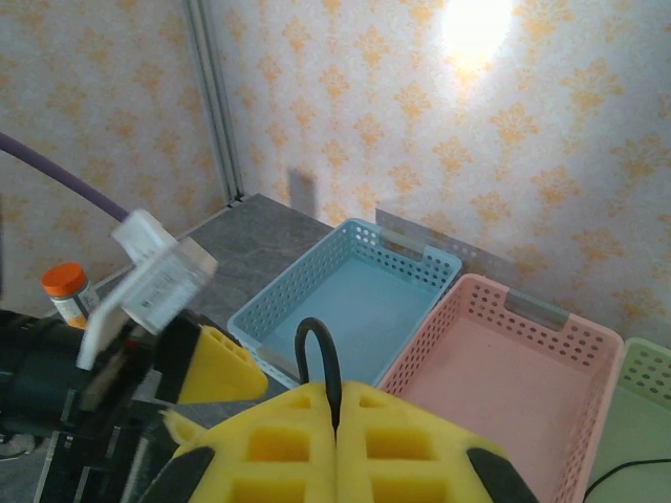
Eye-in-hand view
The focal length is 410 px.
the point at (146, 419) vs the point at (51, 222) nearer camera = point at (146, 419)
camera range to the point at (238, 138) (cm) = 87.2
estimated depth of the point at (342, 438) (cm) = 6.6
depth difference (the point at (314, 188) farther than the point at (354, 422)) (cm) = 73.5
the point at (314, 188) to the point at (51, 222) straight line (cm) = 45.4
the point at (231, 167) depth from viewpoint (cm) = 90.9
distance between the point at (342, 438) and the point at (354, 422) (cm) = 0.5
